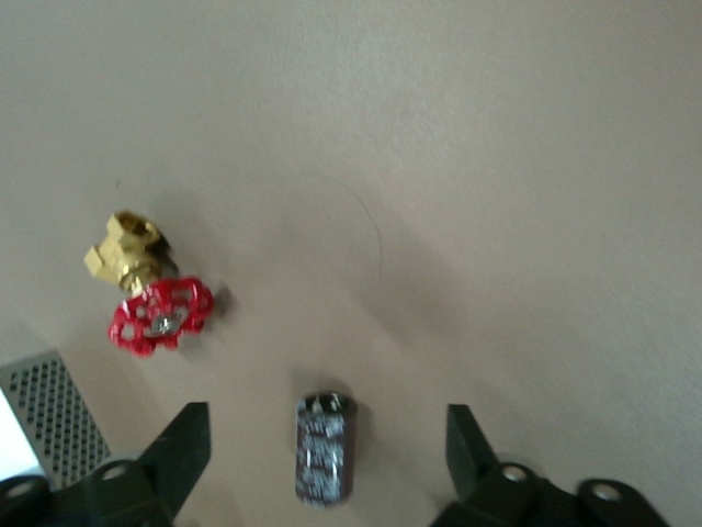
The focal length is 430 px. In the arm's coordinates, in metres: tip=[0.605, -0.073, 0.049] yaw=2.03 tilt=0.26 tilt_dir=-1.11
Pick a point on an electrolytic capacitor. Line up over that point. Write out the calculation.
Electrolytic capacitor: pixel (325, 414)
Where the gripper would land: (361, 380)
Error right in the image: about -0.013 m
Error up in the image: about -0.010 m
Image right, in the arm's axes = (cos(yaw), sin(yaw)) = (cos(2.03), sin(2.03)) = (-0.443, 0.896)
Image up, in the arm's axes = (-sin(yaw), cos(yaw)) = (-0.896, -0.443)
Move = error right * image right + error up * image up = -0.013 * (-0.443, 0.896) + (-0.010) * (-0.896, -0.443) = (0.015, -0.007) m
Goal = tip + move = (0.605, -0.073) + (0.015, -0.007) = (0.620, -0.080) m
Length of the move = sqrt(0.015^2 + (-0.007)^2) = 0.017 m
Lined up already (within 0.02 m)? 0.017 < 0.02, so yes
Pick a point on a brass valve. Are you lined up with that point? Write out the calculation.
Brass valve: pixel (125, 260)
Where the gripper would land: (361, 380)
Error right in the image: about -0.120 m
Error up in the image: about 0.063 m
Image right, in the arm's axes = (cos(yaw), sin(yaw)) = (cos(2.03), sin(2.03)) = (-0.443, 0.896)
Image up, in the arm's axes = (-sin(yaw), cos(yaw)) = (-0.896, -0.443)
Move = error right * image right + error up * image up = -0.120 * (-0.443, 0.896) + 0.063 * (-0.896, -0.443) = (-0.003, -0.135) m
Goal = tip + move = (0.605, -0.073) + (-0.003, -0.135) = (0.602, -0.208) m
Length of the move = sqrt((-0.003)^2 + (-0.135)^2) = 0.135 m
Lined up (within 0.02 m)? 0.135 >= 0.02, so no
